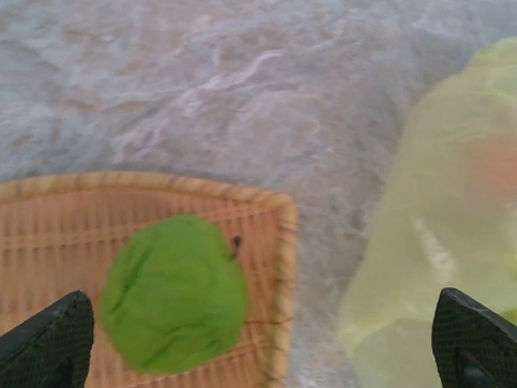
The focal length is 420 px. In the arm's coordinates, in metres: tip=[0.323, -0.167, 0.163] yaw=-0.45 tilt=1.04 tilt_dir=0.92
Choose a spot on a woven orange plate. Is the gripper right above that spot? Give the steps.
Woven orange plate: at (3, 252)
Spot straight below the gripper: (187, 359)
Offset right in the image ~ -0.093 m
Offset up in the image ~ 0.052 m
Image right, in the arm's axes = (cos(yaw), sin(yaw)) = (cos(-0.45), sin(-0.45)) = (0.900, -0.435)
Image up, in the arm's axes = (-sin(yaw), cos(yaw)) = (0.435, 0.900)
Move = offset right * image right + offset up * image up = -0.093 * (0.900, -0.435) + 0.052 * (0.435, 0.900) = (-0.061, 0.087) m
New position = tip + move = (0.323, -0.167) + (-0.061, 0.087) = (0.262, -0.080) m
Distance to move = sqrt((-0.061)**2 + 0.087**2) = 0.106 m
Lined up (within 0.02 m)? 0.106 >= 0.02, so no
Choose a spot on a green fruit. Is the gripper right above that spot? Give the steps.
Green fruit: at (175, 293)
Spot straight below the gripper: (187, 359)
Offset right in the image ~ -0.010 m
Offset up in the image ~ 0.024 m
Image right, in the arm's axes = (cos(yaw), sin(yaw)) = (cos(-0.45), sin(-0.45)) = (0.900, -0.435)
Image up, in the arm's axes = (-sin(yaw), cos(yaw)) = (0.435, 0.900)
Move = offset right * image right + offset up * image up = -0.010 * (0.900, -0.435) + 0.024 * (0.435, 0.900) = (0.001, 0.026) m
New position = tip + move = (0.323, -0.167) + (0.001, 0.026) = (0.324, -0.141) m
Distance to move = sqrt(0.001**2 + 0.026**2) = 0.026 m
Lined up (within 0.02 m)? 0.026 >= 0.02, so no
